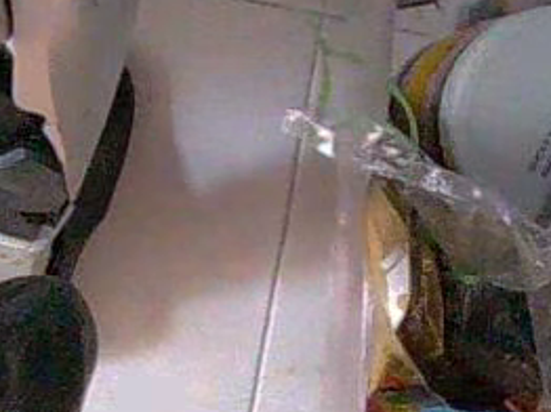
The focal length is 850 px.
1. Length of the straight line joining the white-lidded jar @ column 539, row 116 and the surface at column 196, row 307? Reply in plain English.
About 0.346 metres.
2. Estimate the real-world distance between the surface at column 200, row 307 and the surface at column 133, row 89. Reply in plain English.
~0.155 metres
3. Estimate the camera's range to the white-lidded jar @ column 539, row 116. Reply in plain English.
About 0.287 metres from the camera.
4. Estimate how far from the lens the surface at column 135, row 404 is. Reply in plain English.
That's 0.586 metres.
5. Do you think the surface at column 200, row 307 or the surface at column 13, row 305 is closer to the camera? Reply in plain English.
The surface at column 13, row 305.
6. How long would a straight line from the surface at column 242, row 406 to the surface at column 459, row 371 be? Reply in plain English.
My estimate is 0.291 metres.
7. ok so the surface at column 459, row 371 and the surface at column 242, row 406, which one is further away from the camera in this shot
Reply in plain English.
the surface at column 242, row 406
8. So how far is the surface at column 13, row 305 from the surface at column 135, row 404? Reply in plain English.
I'd say 0.524 metres.
